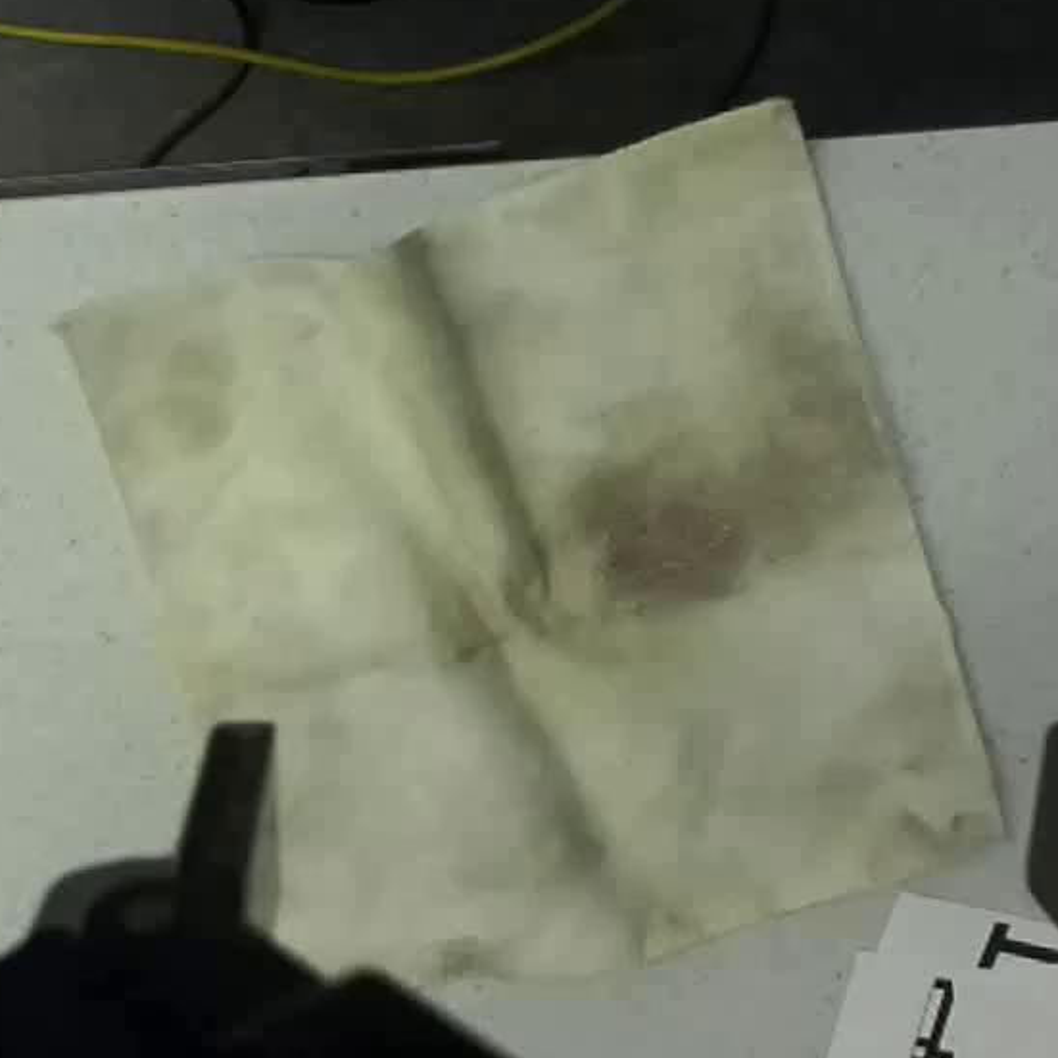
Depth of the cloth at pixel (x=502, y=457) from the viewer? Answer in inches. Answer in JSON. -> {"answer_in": 19.5}
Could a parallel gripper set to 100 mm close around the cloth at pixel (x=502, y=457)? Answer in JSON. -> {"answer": false}
